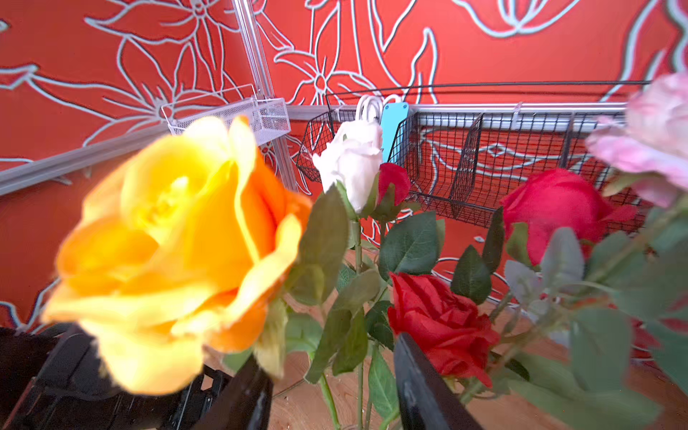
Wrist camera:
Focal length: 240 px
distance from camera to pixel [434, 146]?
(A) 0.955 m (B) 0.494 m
B
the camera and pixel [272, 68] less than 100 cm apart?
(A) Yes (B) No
A
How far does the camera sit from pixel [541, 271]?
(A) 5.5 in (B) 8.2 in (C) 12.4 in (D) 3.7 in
A
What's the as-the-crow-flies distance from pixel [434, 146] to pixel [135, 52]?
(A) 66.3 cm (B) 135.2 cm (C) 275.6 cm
A
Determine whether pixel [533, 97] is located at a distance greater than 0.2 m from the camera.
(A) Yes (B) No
A
